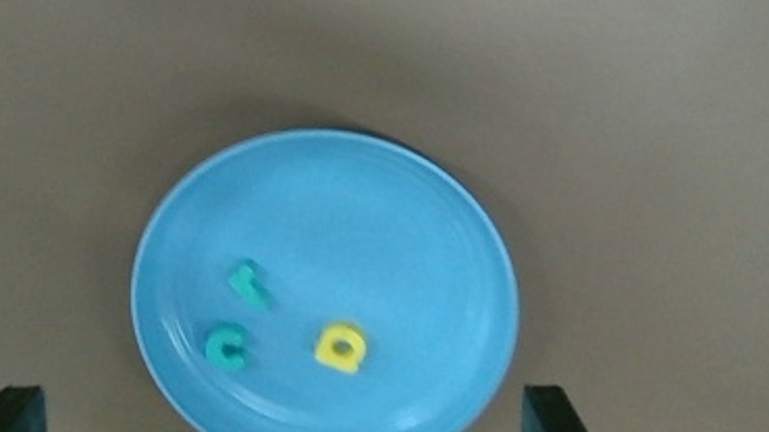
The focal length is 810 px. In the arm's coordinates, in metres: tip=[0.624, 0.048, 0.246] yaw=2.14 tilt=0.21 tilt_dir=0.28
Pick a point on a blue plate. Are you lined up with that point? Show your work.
Blue plate: at (296, 235)
Going straight down, the gripper lands at: (344, 81)
Error right in the picture ≈ -0.026 m
Error up in the picture ≈ -0.082 m
Picture right, in the arm's axes = (cos(yaw), sin(yaw)) = (cos(2.14), sin(2.14)) = (-0.539, 0.842)
Picture up, in the arm's axes = (-sin(yaw), cos(yaw)) = (-0.842, -0.539)
Move = error right · picture right + error up · picture up = -0.026 · (-0.539, 0.842) + (-0.082) · (-0.842, -0.539) = (0.083, 0.022) m
Target = tip + move = (0.624, 0.048) + (0.083, 0.022) = (0.707, 0.070) m
Length of the move = √(0.083² + 0.022²) = 0.086 m
Lined up (within 0.02 m)? 0.086 ≥ 0.02, so no
